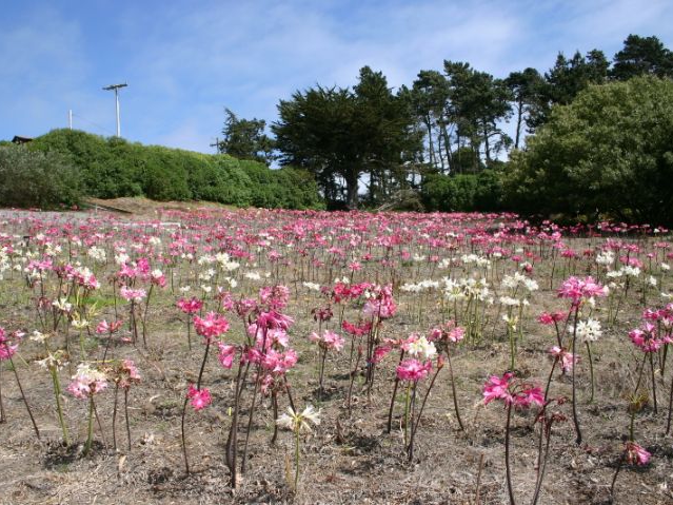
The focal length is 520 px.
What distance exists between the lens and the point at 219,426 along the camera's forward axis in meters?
3.18

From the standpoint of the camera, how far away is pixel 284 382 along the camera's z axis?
2.73 meters

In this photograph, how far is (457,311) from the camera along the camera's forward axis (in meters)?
5.88

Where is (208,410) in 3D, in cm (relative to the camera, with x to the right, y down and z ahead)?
(-83, 102, 338)

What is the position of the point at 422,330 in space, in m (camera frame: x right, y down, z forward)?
(0.83, 0.75, 5.04)

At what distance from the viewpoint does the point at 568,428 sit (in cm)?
315

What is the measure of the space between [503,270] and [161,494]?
6.87 m

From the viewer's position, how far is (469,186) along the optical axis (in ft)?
107

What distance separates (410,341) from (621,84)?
1813cm

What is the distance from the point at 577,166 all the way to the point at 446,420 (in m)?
13.6

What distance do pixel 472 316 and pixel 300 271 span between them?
3338 millimetres

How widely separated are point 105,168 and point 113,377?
2263 centimetres

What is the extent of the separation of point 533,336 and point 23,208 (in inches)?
766

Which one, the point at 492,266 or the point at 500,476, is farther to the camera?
the point at 492,266

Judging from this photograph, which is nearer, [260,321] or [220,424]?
[260,321]

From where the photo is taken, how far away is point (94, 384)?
2.47 meters

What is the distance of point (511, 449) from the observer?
2921mm

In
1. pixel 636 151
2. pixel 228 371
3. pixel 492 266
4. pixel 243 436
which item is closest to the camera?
pixel 243 436

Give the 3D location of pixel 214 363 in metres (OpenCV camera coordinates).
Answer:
(-1.00, 0.90, 4.25)

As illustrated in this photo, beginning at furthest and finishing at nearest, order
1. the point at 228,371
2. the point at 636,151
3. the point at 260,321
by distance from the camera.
the point at 636,151 > the point at 228,371 > the point at 260,321

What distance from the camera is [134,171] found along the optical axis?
23641 millimetres

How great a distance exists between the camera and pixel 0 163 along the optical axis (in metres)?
19.3

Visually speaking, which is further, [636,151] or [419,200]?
[419,200]
